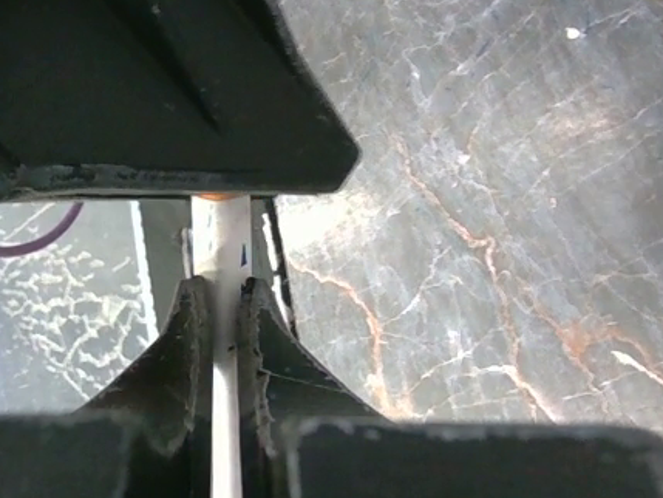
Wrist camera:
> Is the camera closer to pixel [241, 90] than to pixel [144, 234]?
yes
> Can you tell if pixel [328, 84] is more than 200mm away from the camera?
yes
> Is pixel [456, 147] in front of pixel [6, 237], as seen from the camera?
yes
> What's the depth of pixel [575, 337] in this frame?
245mm
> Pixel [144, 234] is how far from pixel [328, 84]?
173mm
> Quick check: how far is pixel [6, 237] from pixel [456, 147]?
459mm
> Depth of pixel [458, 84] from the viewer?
270mm
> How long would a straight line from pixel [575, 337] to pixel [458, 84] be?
104mm
